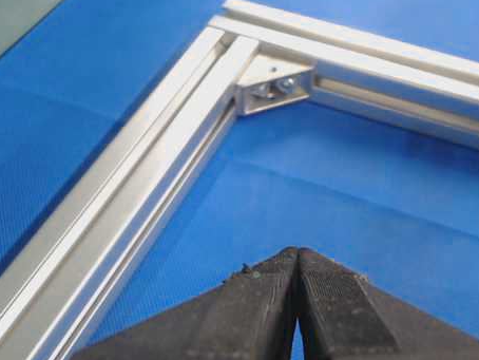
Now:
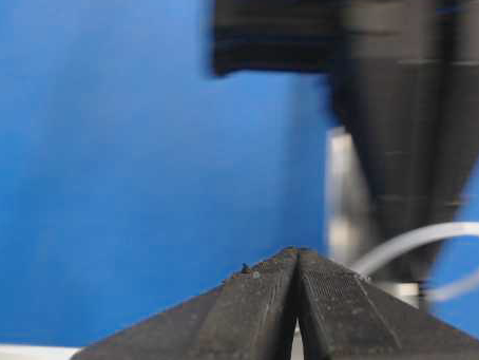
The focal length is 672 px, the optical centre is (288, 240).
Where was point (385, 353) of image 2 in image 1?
on the gripper
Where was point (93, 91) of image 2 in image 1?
out of view
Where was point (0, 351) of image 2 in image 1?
out of view
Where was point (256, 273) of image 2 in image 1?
on the gripper
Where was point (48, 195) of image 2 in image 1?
out of view
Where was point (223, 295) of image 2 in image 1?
on the gripper
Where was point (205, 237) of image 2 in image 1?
out of view
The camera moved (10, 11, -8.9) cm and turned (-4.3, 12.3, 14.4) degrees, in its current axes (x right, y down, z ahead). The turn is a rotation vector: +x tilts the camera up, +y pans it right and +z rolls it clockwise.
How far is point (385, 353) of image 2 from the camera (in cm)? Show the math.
Match in image 1: it moves with the camera, so can't triangulate
Depth by eye ≈ 7.7 cm
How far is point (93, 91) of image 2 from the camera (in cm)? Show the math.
Match in image 1: out of view, so can't triangulate
Depth by eye ≈ 33.1 cm
